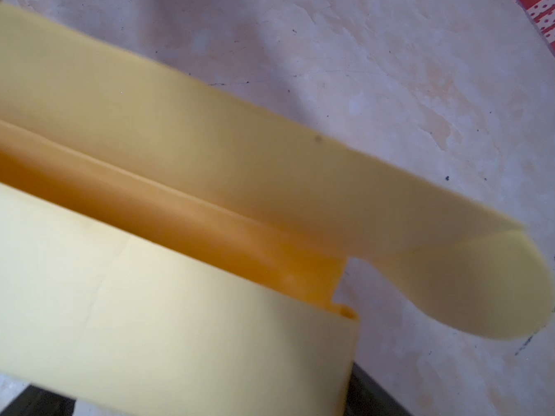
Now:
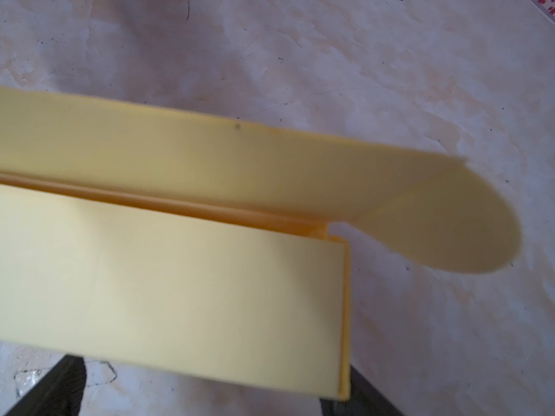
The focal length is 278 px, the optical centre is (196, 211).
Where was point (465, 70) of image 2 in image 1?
[462, 71]
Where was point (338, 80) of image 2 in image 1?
[346, 62]
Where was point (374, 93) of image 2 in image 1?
[378, 79]
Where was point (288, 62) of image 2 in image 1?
[301, 36]
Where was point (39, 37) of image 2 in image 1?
out of view
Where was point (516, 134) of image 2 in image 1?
[499, 138]
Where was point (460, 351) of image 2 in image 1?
[427, 323]
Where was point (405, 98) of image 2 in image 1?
[405, 89]
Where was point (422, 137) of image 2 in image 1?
[417, 128]
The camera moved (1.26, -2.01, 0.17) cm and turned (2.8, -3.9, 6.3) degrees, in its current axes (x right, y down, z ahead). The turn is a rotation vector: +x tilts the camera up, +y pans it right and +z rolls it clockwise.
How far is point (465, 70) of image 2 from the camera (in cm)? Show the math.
Same point in image 1: (462, 71)
Lens distortion: small, but non-square pixels can throw off triangulation
Estimated depth: about 25.3 cm
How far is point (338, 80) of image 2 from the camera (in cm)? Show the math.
Same point in image 1: (346, 62)
Lens distortion: small, but non-square pixels can throw off triangulation
Estimated depth: about 23.8 cm
